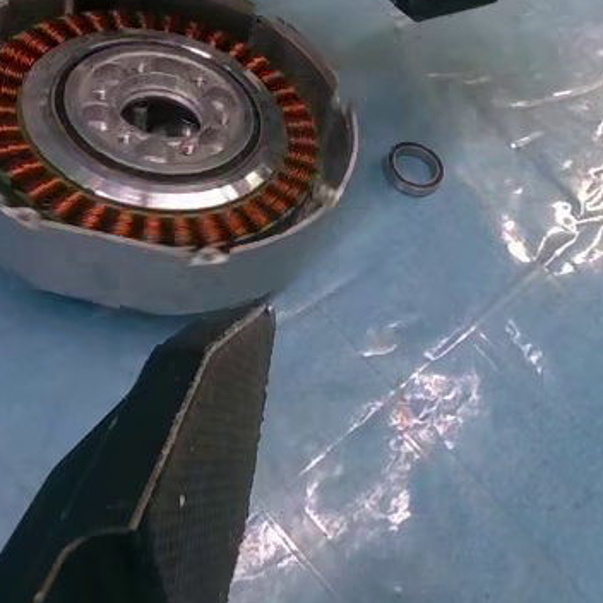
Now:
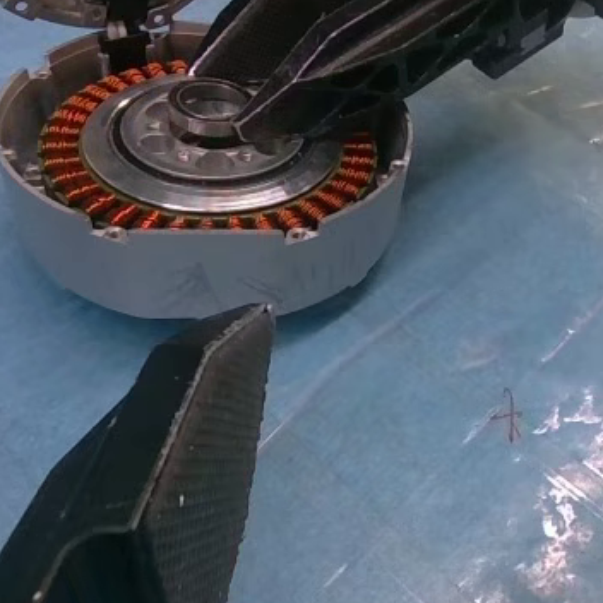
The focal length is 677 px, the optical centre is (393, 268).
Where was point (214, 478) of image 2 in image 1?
on the gripper
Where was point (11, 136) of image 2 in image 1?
out of view
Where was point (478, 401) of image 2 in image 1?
[375, 387]
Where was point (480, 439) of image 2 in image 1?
[372, 422]
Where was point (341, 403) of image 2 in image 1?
hidden
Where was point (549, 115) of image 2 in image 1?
[481, 109]
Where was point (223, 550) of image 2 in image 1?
on the gripper
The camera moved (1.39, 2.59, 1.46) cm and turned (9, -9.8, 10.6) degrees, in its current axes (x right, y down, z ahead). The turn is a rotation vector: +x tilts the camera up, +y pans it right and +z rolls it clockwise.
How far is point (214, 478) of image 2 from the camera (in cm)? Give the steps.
Match in image 1: it moves with the camera, so can't triangulate
Depth ~ 7.2 cm
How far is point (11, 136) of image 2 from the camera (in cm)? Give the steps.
Match in image 1: out of view, so can't triangulate
Depth ~ 14.9 cm
